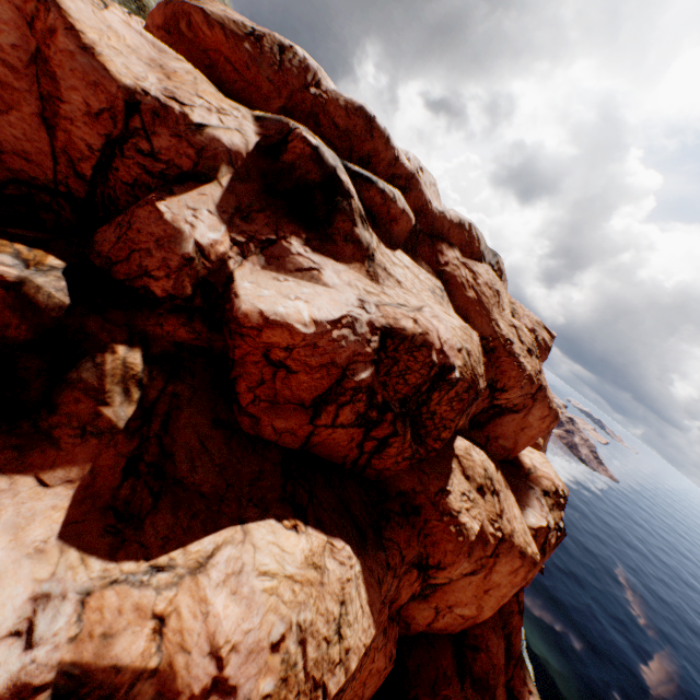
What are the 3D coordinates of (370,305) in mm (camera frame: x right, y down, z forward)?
(1075, -2353, 18594)

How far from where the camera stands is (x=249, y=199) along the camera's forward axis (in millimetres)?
18781

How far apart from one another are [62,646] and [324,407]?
1086 cm

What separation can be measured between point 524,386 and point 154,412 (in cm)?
2979

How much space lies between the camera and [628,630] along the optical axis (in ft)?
178

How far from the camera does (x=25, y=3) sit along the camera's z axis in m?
14.4

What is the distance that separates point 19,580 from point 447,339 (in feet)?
62.5

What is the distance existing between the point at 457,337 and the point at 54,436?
18.9 m

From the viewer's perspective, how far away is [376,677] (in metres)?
20.0

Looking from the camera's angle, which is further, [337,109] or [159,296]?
[337,109]

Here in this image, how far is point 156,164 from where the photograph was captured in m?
16.6

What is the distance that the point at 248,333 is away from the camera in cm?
1416

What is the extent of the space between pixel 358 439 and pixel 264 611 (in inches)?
329

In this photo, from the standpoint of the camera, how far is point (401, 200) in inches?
1019

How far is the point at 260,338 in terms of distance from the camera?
46.7 feet

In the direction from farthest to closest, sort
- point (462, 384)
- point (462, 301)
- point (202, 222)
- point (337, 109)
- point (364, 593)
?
1. point (462, 301)
2. point (337, 109)
3. point (462, 384)
4. point (202, 222)
5. point (364, 593)

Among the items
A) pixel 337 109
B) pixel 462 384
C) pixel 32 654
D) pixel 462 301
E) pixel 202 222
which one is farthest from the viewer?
pixel 462 301

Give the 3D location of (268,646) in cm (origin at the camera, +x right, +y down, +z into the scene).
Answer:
(-244, 890, 1049)

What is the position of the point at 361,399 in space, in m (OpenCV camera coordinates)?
(0.54, 2.35, 16.56)

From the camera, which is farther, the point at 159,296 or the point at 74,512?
the point at 159,296

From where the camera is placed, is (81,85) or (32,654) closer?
(32,654)

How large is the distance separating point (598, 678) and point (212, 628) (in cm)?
5559

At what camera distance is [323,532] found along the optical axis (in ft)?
46.0
